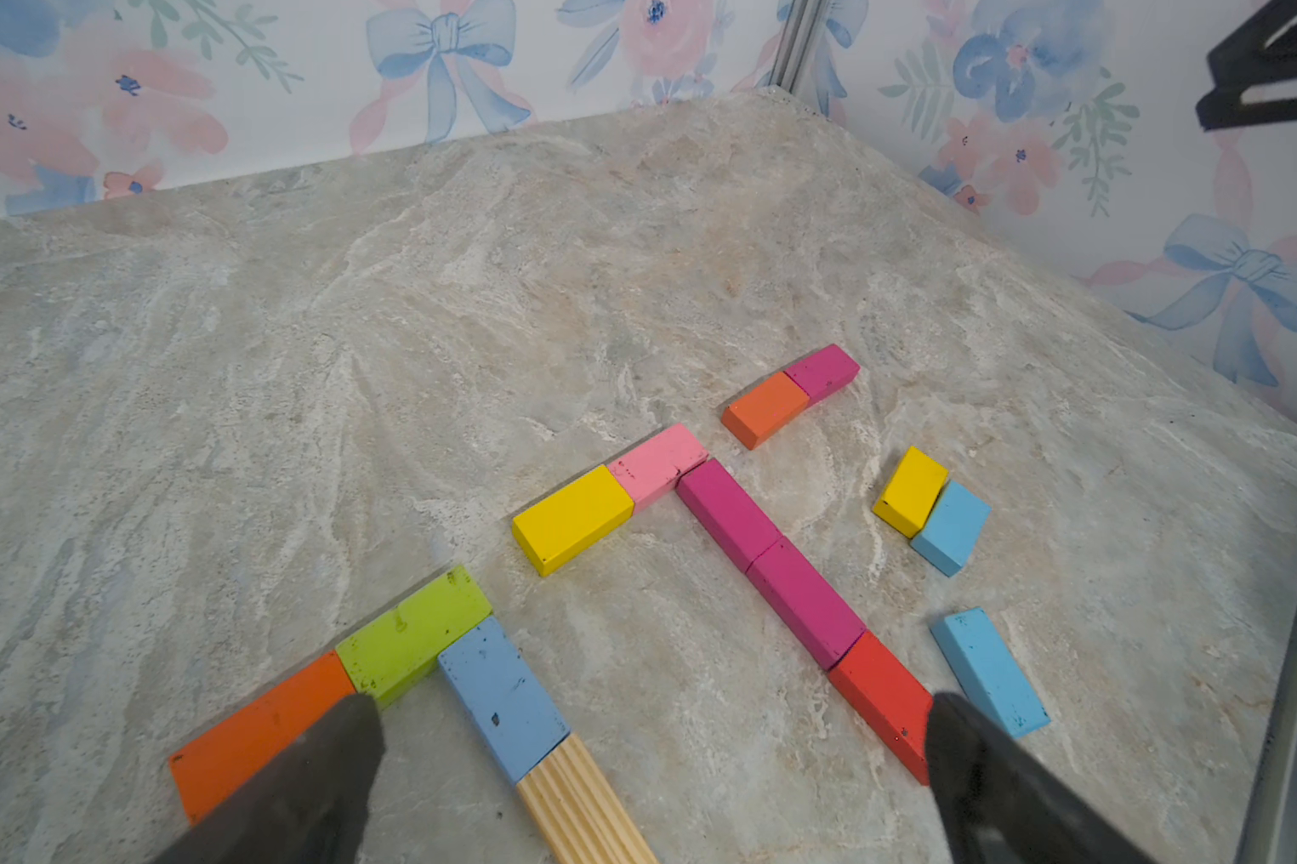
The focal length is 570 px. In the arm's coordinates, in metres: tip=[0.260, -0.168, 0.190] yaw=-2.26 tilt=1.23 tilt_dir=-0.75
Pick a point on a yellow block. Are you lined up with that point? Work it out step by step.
Yellow block: pixel (584, 511)
Where the gripper would land if it went straight down: (578, 857)
Error right in the image ≈ -0.009 m
Error up in the image ≈ 0.139 m
Image right, in the arm's axes = (cos(yaw), sin(yaw)) = (cos(-2.26), sin(-2.26)) = (-0.636, -0.772)
Image up, in the arm's axes = (-sin(yaw), cos(yaw)) = (0.772, -0.636)
Move = error right × image right + error up × image up = -0.009 × (-0.636, -0.772) + 0.139 × (0.772, -0.636) = (0.113, -0.081) m
Target = tip + move = (0.260, -0.168) + (0.113, -0.081) = (0.373, -0.249) m
Distance to move = √(0.113² + (-0.081)²) = 0.139 m
Lined up (within 0.02 m)? 0.139 ≥ 0.02, so no
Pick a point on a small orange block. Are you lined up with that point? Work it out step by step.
Small orange block: pixel (221, 758)
Where the gripper would land if it went straight down: (578, 857)
Error right in the image ≈ -0.136 m
Error up in the image ≈ 0.025 m
Image right, in the arm's axes = (cos(yaw), sin(yaw)) = (cos(-2.26), sin(-2.26)) = (-0.636, -0.772)
Image up, in the arm's axes = (-sin(yaw), cos(yaw)) = (0.772, -0.636)
Move = error right × image right + error up × image up = -0.136 × (-0.636, -0.772) + 0.025 × (0.772, -0.636) = (0.106, 0.089) m
Target = tip + move = (0.260, -0.168) + (0.106, 0.089) = (0.366, -0.079) m
Distance to move = √(0.106² + 0.089²) = 0.138 m
Lined up (within 0.02 m)? 0.138 ≥ 0.02, so no
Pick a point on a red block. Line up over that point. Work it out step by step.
Red block: pixel (890, 698)
Where the gripper would land if it went straight down: (578, 857)
Error right in the image ≈ 0.146 m
Error up in the image ≈ 0.060 m
Image right, in the arm's axes = (cos(yaw), sin(yaw)) = (cos(-2.26), sin(-2.26)) = (-0.636, -0.772)
Image up, in the arm's axes = (-sin(yaw), cos(yaw)) = (0.772, -0.636)
Move = error right × image right + error up × image up = 0.146 × (-0.636, -0.772) + 0.060 × (0.772, -0.636) = (-0.047, -0.151) m
Target = tip + move = (0.260, -0.168) + (-0.047, -0.151) = (0.213, -0.319) m
Distance to move = √((-0.047)² + (-0.151)²) = 0.158 m
Lined up before moving (within 0.02 m)? 0.158 ≥ 0.02, so no
